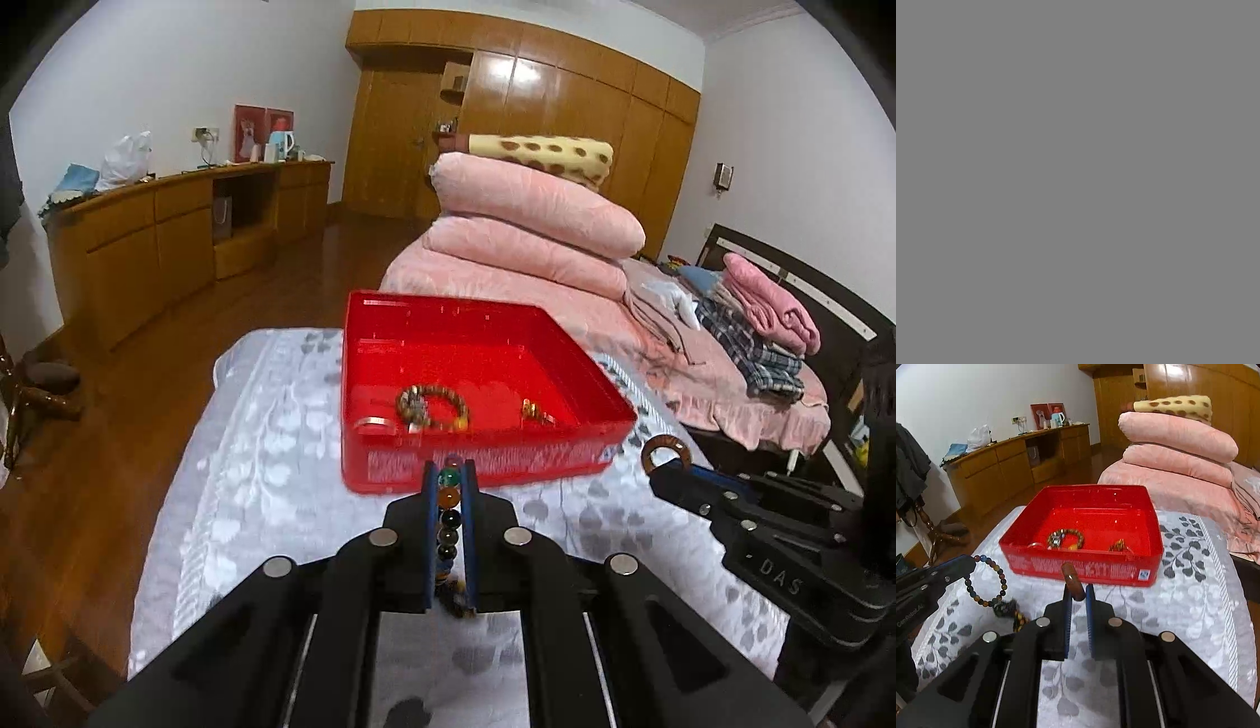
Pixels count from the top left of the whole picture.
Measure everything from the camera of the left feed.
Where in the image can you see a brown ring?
(666, 450)

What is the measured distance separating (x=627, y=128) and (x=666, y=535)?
358.9cm

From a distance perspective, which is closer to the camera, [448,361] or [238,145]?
[448,361]

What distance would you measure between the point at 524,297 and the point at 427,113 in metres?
3.29

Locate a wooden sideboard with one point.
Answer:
(168, 235)

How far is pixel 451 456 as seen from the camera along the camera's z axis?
230mm

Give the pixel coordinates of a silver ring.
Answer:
[372, 421]

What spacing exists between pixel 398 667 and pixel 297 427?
0.687ft

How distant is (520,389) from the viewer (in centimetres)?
39.6

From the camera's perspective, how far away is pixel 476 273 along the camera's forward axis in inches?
34.55

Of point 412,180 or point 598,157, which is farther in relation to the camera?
point 412,180

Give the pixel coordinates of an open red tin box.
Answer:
(608, 418)

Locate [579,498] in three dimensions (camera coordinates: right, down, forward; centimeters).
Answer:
(11.5, 10.2, 27.3)

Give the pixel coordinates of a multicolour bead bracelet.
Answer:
(448, 507)

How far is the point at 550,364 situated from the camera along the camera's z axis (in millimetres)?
419

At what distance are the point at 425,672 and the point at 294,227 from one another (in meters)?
2.53

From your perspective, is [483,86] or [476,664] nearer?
[476,664]

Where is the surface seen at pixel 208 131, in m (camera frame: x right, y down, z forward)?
(-1.455, -1.510, 1.270)

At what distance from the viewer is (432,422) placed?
310 millimetres

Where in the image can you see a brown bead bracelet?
(433, 405)

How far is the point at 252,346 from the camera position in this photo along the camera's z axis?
14.12 inches

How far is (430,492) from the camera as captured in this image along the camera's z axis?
0.321 ft

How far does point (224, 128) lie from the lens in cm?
138.8
